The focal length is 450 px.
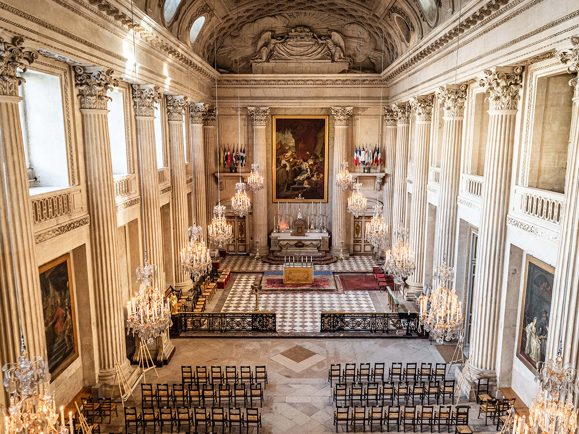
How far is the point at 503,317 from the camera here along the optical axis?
402 inches

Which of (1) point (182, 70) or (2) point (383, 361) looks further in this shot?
(1) point (182, 70)

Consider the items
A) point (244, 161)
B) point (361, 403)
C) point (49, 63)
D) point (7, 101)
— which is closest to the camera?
point (7, 101)

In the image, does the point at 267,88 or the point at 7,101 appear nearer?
the point at 7,101

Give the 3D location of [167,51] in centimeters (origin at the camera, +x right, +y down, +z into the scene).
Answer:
(-370, -501, 1361)

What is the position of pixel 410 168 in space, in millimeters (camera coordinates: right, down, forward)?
(5097, -2071, 18940)

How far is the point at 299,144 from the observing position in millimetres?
22770

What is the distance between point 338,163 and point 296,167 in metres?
2.19

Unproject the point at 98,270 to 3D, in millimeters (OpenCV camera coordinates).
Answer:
(-4215, 1189, 9887)

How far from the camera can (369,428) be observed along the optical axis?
942cm

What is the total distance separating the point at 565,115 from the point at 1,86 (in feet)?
33.2

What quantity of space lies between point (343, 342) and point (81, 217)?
27.3 ft

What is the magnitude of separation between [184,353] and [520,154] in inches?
401

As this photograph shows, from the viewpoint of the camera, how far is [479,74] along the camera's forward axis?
10608 mm

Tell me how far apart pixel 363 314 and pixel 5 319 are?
9.93 m

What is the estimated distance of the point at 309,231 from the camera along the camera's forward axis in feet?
76.5

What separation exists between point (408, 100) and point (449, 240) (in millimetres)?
6977

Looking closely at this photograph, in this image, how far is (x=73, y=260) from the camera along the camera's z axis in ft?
31.6

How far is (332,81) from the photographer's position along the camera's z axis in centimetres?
2157

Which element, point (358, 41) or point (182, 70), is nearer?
point (182, 70)

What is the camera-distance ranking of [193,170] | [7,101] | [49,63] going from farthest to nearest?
[193,170] > [49,63] > [7,101]

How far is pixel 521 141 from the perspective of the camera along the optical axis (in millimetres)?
9533

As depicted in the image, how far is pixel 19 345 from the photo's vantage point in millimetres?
6995
